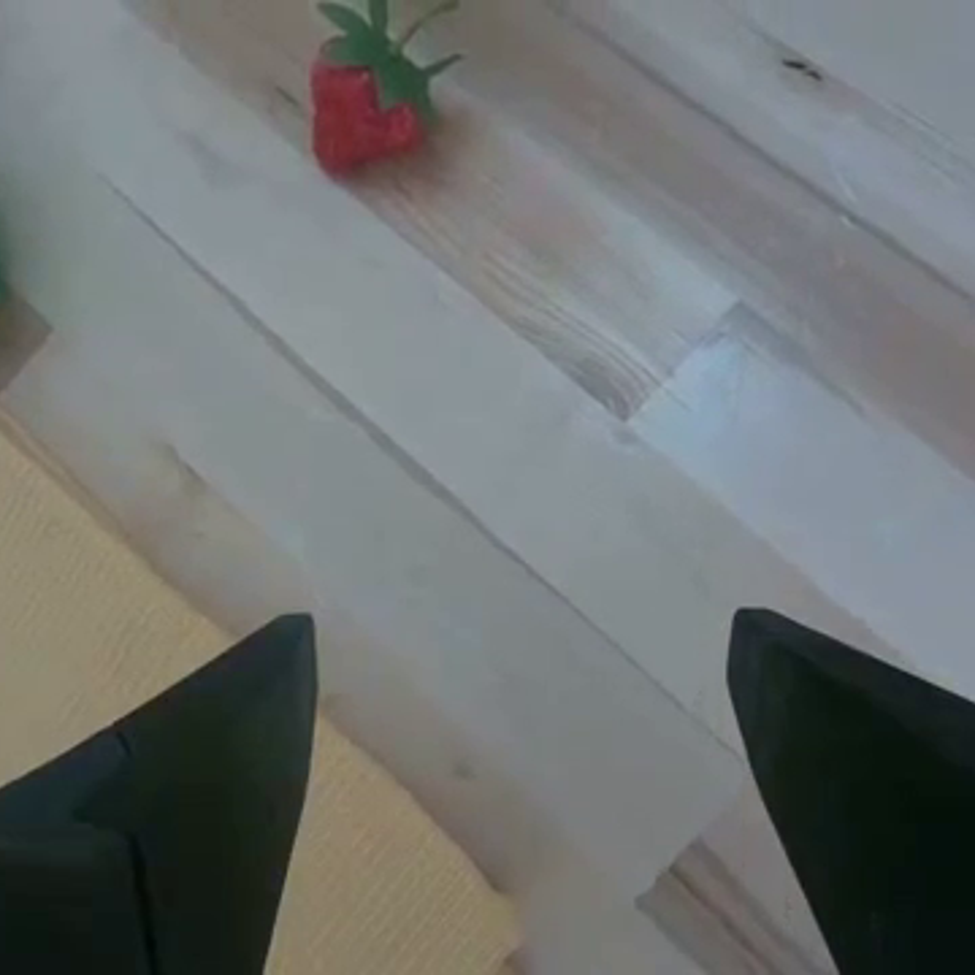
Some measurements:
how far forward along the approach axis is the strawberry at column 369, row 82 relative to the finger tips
5.9 in
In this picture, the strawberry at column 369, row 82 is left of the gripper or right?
left
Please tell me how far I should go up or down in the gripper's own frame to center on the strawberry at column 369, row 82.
up by 2.9 in
